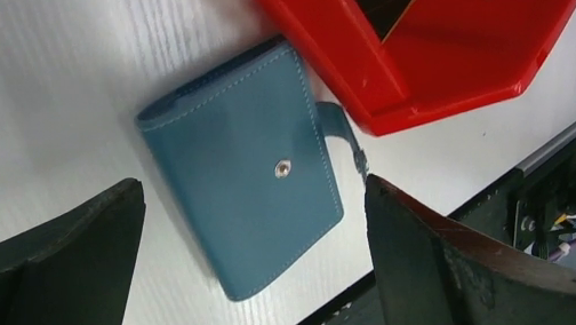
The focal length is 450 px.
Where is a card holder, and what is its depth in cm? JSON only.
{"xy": [234, 139], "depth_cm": 18.2}
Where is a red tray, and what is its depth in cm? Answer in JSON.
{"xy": [461, 53], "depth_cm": 19.3}
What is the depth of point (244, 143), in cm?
18.5
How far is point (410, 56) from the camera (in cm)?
20.2
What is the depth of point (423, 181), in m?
0.299
